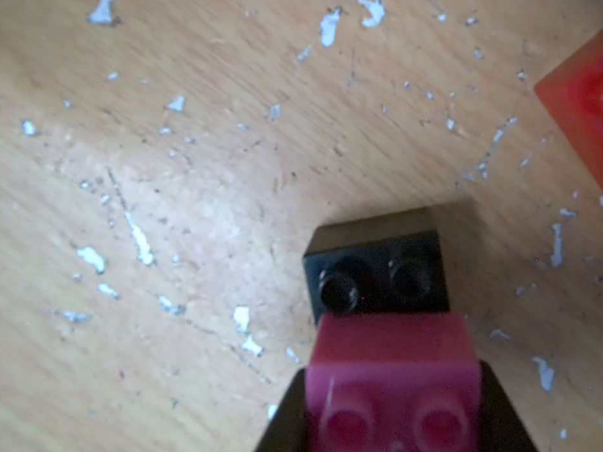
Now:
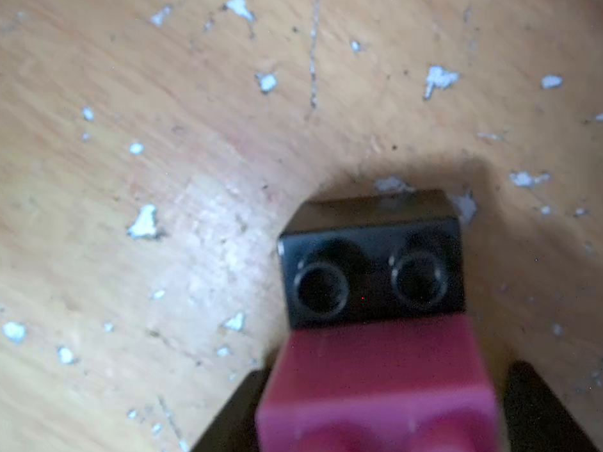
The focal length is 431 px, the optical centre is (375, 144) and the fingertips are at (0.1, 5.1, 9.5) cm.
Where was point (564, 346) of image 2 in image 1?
[456, 139]
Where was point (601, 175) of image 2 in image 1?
out of view
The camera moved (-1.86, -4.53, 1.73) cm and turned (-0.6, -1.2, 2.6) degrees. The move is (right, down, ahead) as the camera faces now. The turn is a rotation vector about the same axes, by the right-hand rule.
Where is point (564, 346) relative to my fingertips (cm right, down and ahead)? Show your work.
Match in image 1: (456, 139)
Lens distortion: small
With the camera's turn undone = (456, 139) rotated by (0.6, 1.2, -2.6) degrees = (465, 131)
Parallax in y = 131 − 346 = -215 px
Pixels from centre = 131 − 144 = -13 px
Depth = (focal length × move down − pixels from centre × move ahead) / parallax = (431 × (-4.53) − (-13) × 1.73) / (-215) = (-1952.43 − (-22.49)) / (-215) = -1929.94 / (-215) = 9.0 cm
Right of the camera ≈ 3.9 cm
Down from the camera ≈ 3.9 cm
Offset = (right, down, depth) − fingertips = (3.9, 3.9, 9.0) − (0.1, 5.1, 9.5) = (3.8, -1.2, -0.5) cm
Between the fingers? maybe
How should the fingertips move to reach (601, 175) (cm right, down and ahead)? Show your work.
Match in image 1: out of view, so can't triangulate
Depth by eye ≈ 9.1 cm
Right of the camera = (x − centre x) × depth / focal length = (601 − 375) × 9.1 / 431 = 4.8 cm
Down from the camera = (y − centre y) × depth / focal length = (175 − 144) × 9.1 / 431 = 0.7 cm
Offset = (right, down, depth) − fingertips = (4.8, 0.7, 9.1) − (0.1, 5.1, 9.5) = (4.7, -4.4, -0.4) cm
Between the fingers? no
